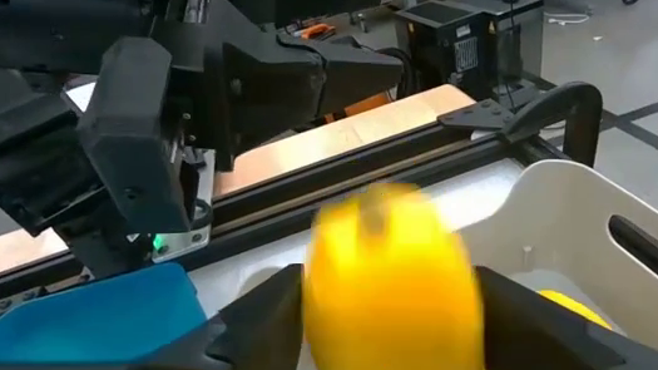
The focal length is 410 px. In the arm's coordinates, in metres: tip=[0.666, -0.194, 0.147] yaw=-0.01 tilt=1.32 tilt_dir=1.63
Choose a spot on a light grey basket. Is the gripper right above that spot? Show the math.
Light grey basket: pixel (578, 197)
Spot straight below the gripper: below the image
Gap right in the image ≈ 0.098 m
Gap up in the image ≈ 0.108 m
Image right, in the arm's axes = (cos(yaw), sin(yaw)) = (cos(-0.01), sin(-0.01)) = (1.000, -0.010)
Image up, in the arm's axes = (-sin(yaw), cos(yaw)) = (0.010, 1.000)
Move = gap right × image right + gap up × image up = 0.098 × (1.000, -0.010) + 0.108 × (0.010, 1.000) = (0.099, 0.107) m
Target = tip + move = (0.666, -0.194) + (0.099, 0.107) = (0.765, -0.087) m
Length of the move = √(0.099² + 0.107²) = 0.146 m
Lined up (within 0.02 m)? 0.146 ≥ 0.02, so no
